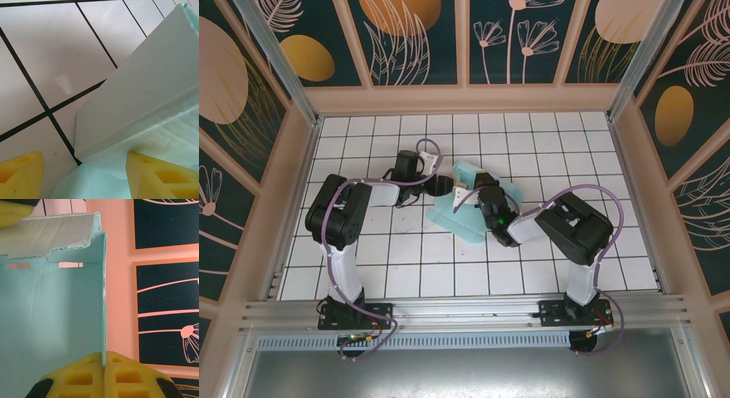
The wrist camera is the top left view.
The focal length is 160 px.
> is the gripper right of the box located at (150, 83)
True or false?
false
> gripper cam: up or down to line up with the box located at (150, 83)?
up
